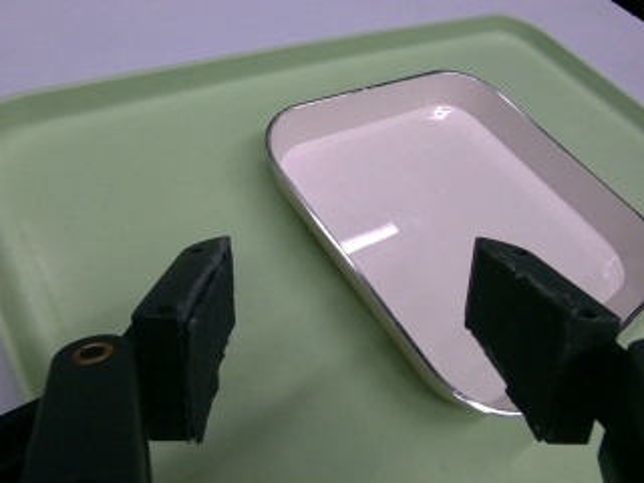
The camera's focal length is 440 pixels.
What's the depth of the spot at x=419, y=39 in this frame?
~293 mm.
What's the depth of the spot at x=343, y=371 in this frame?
~152 mm.
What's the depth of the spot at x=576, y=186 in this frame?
~236 mm.
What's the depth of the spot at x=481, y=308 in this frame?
~98 mm.
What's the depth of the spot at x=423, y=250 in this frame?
~193 mm.
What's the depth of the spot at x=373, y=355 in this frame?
~158 mm.
